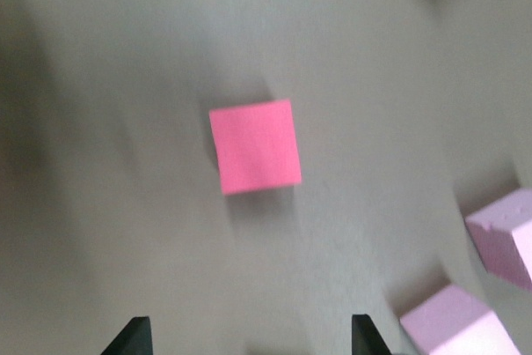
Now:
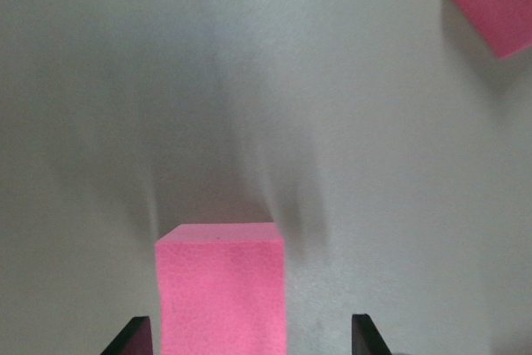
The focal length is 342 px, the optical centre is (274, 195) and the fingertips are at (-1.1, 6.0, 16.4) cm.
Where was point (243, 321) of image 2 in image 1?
[269, 157]
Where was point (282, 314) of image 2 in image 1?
[294, 148]
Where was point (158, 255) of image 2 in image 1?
[212, 120]
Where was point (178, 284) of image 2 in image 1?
[227, 139]
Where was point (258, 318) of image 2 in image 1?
[279, 153]
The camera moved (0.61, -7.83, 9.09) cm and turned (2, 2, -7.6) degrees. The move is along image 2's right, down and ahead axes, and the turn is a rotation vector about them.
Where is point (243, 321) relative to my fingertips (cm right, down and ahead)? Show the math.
In image 1: (269, 157)
Lens distortion: small
Without the rotation = (269, 157) rotated by (-2, -2, 7.6) degrees = (261, 168)
Parallax in y = 168 - 321 = -153 px
Pixels from centre = 168 - 195 = -27 px
Depth = (focal length * move down - pixels from centre * move ahead) / parallax = (342 * (-7.83) - (-27) * 9.09) / (-153) = (-2677.86 - (-245.43)) / (-153) = -2432.43 / (-153) = 15.9 cm
Right of the camera = (x - centre x) * depth / focal length = (243 - 274) * 15.9 / 342 = -1.4 cm
Down from the camera = (y - centre y) * depth / focal length = (321 - 195) * 15.9 / 342 = 5.9 cm
From the fingertips = (right, down, depth) - fingertips = (-1.4, 5.9, 15.9) - (-1.1, 6.0, 16.4) = (-0.3, -0.1, -0.5) cm
If I closed now, would that point be between the fingertips? yes
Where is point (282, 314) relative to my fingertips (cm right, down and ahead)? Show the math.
In image 1: (294, 148)
Lens distortion: small
Without the rotation = (294, 148) rotated by (-2, -2, 7.6) degrees = (287, 162)
Parallax in y = 162 - 314 = -152 px
Pixels from centre = 162 - 195 = -33 px
Depth = (focal length * move down - pixels from centre * move ahead) / parallax = (342 * (-7.83) - (-33) * 9.09) / (-152) = (-2677.86 - (-299.97)) / (-152) = -2377.89 / (-152) = 15.6 cm
Right of the camera = (x - centre x) * depth / focal length = (282 - 274) * 15.6 / 342 = 0.4 cm
Down from the camera = (y - centre y) * depth / focal length = (314 - 195) * 15.6 / 342 = 5.4 cm
From the fingertips = (right, down, depth) - fingertips = (0.4, 5.4, 15.6) - (-1.1, 6.0, 16.4) = (1.5, -0.6, -0.8) cm
If I closed now, would that point be between the fingertips? yes
